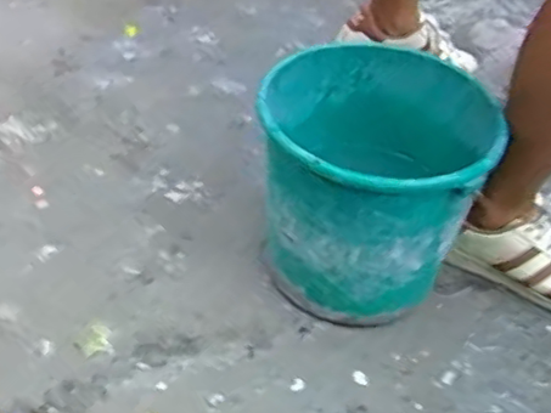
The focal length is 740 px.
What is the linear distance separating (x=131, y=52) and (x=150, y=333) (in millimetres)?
629

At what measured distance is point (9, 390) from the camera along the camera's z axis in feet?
2.730

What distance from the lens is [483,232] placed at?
3.139ft

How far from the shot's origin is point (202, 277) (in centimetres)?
97.2

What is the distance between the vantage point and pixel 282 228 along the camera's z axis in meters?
0.868

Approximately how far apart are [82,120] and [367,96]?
0.506 meters

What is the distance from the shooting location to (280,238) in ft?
2.895

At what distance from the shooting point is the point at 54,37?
140.9 cm

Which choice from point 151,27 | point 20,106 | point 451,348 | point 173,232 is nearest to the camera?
point 451,348

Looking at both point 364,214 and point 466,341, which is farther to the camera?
point 466,341

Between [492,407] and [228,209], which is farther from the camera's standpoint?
[228,209]

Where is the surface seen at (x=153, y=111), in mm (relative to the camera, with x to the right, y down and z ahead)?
(-199, -156, 1212)

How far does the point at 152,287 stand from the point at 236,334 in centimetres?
13.6

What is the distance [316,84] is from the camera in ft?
3.173

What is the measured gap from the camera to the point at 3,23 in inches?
57.36

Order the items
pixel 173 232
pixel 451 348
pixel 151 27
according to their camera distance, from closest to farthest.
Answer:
1. pixel 451 348
2. pixel 173 232
3. pixel 151 27

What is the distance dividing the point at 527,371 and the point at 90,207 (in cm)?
62.5

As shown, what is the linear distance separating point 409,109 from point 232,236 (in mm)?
297

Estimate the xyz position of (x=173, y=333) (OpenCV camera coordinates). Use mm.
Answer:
(-125, 156, 909)

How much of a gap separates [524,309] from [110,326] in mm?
526

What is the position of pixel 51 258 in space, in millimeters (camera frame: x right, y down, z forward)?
(-299, 69, 990)

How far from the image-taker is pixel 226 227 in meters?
1.052

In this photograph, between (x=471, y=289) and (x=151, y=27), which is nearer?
(x=471, y=289)
